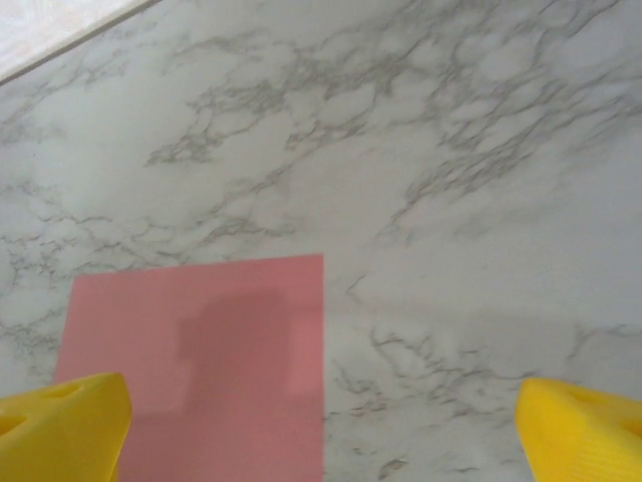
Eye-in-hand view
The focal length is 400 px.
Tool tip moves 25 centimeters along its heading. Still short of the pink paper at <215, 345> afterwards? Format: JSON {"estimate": false}
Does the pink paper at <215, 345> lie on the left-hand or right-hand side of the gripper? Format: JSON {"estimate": "left"}
